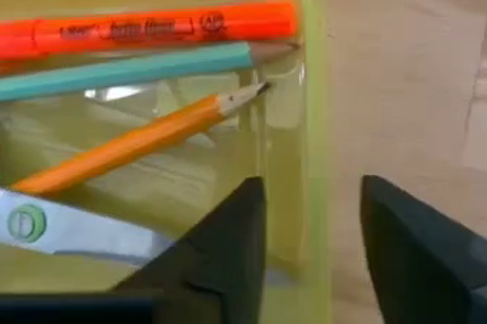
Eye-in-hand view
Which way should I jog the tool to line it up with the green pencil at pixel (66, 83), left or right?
left
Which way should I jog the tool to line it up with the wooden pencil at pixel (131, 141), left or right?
left
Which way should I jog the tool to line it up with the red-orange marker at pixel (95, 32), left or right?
left
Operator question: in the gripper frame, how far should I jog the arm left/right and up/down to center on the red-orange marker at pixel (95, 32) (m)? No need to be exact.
left: 0.06 m; up: 0.03 m
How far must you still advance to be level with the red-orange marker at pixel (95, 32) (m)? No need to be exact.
0.03 m
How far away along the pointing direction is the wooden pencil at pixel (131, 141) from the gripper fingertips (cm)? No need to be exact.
3 cm
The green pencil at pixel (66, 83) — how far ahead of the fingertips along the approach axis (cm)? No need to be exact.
3 cm
